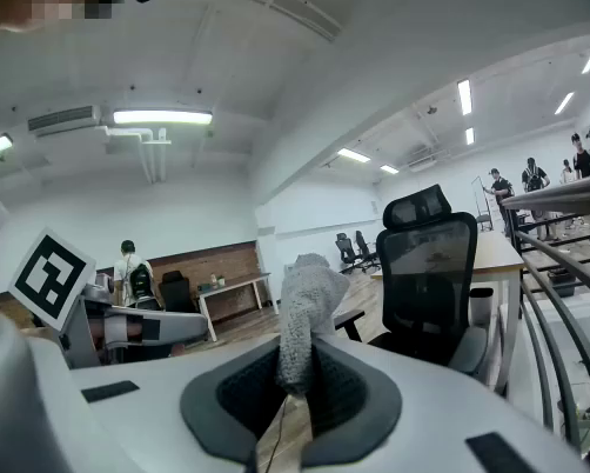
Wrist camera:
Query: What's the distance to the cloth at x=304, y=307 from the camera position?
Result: Approx. 10.5 centimeters.
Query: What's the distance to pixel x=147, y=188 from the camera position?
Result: Approx. 250.1 centimeters.
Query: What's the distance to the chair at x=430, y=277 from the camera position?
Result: Approx. 63.6 centimeters.
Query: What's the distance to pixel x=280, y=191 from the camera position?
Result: Approx. 312.2 centimeters.
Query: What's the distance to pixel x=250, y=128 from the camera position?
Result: Approx. 281.3 centimeters.
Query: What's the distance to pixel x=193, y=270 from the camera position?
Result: Approx. 282.8 centimeters.
